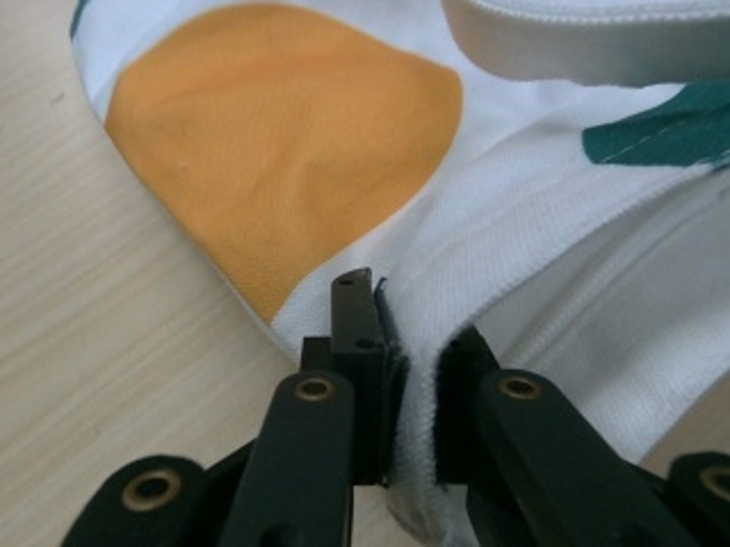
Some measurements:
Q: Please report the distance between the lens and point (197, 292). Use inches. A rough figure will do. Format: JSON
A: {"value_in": 7}
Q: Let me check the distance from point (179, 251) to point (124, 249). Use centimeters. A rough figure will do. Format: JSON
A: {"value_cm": 3}
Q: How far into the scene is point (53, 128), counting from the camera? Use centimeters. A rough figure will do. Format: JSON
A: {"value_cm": 25}
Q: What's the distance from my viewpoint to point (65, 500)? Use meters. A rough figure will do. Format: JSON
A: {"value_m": 0.15}
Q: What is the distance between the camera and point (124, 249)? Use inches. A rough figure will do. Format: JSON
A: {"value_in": 8}
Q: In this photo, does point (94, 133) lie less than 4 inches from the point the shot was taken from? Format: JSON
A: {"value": false}
